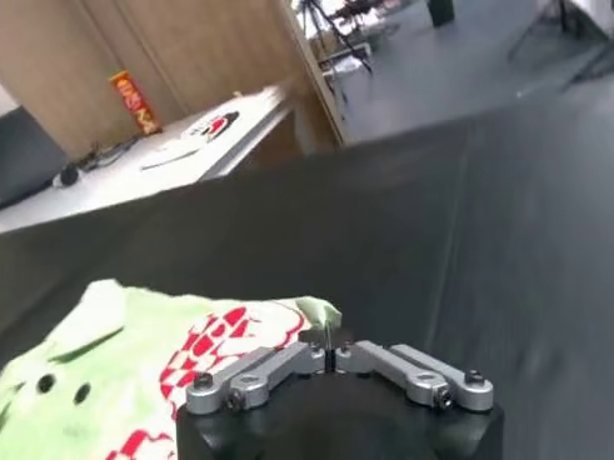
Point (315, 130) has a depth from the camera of 45.7 inches.
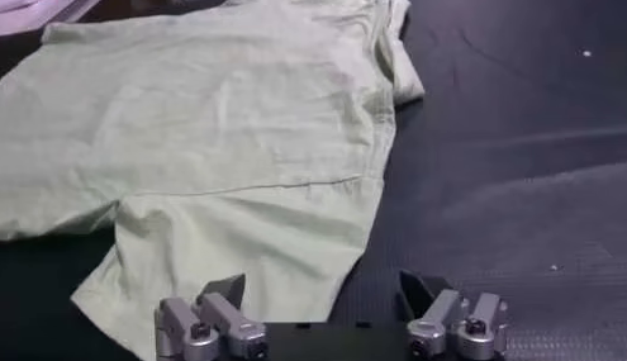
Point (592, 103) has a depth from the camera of 12.3 inches.
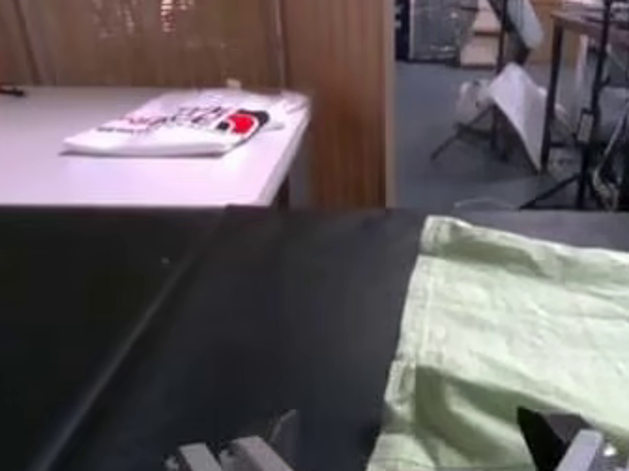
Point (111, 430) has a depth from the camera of 12.3 inches.
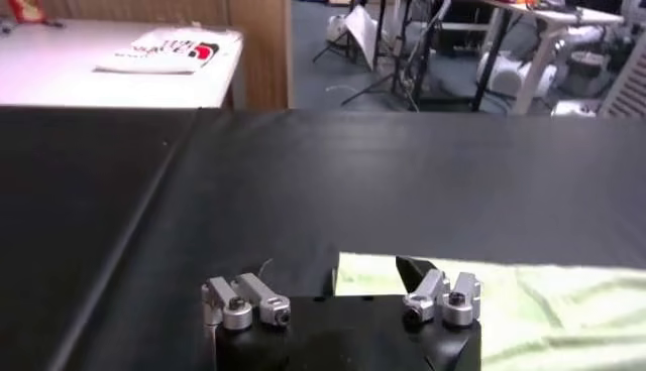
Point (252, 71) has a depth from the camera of 41.1 inches.
